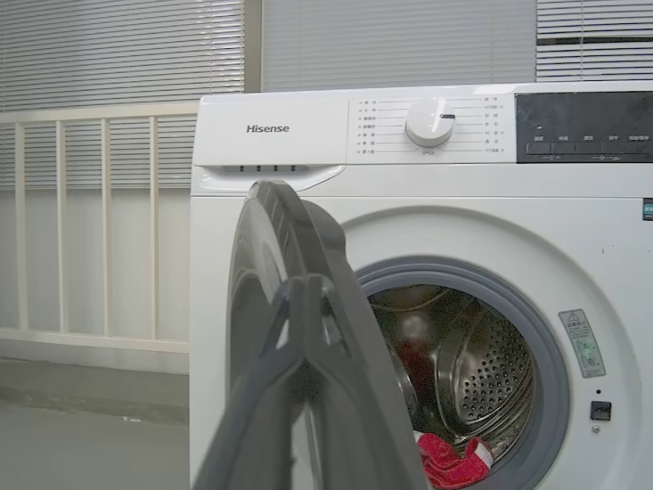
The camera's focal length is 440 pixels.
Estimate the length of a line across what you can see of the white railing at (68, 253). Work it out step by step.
Real span: about 67.8 cm
Edge pixels: (62, 110), (73, 344)
Span in pixels = sqrt((73 - 62)^2 + (344 - 110)^2) = 234 px
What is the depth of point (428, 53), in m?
1.15
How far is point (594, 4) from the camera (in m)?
1.07
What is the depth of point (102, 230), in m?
1.26
